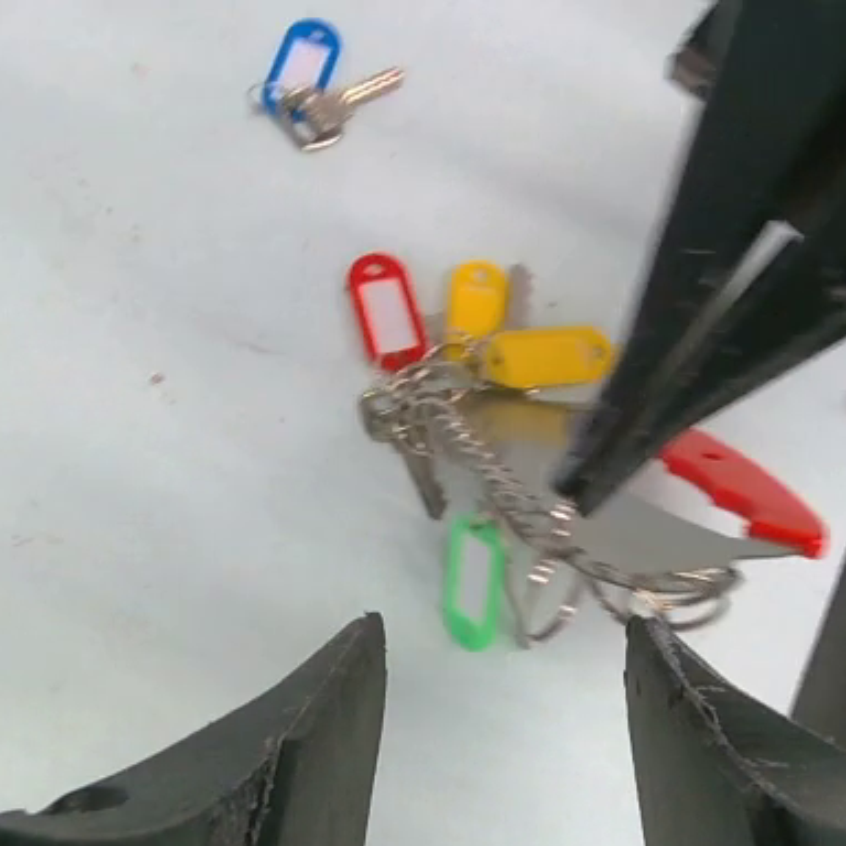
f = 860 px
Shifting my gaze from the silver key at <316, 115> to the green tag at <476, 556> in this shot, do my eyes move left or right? right
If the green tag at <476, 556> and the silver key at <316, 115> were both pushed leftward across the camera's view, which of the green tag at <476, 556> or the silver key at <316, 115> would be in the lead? the silver key
